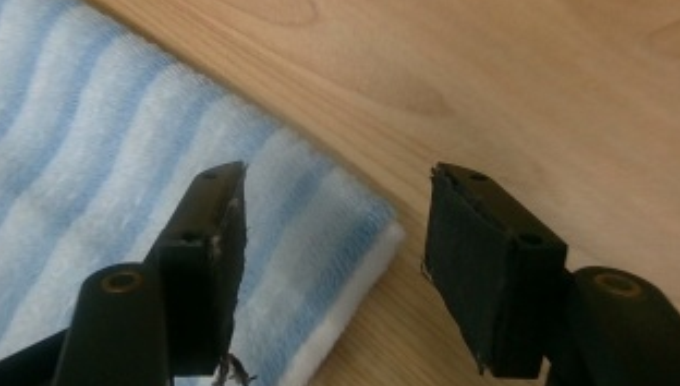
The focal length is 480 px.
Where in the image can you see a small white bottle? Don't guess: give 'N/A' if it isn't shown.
N/A
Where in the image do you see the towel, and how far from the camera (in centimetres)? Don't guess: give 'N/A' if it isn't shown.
x=29, y=169, 14 cm
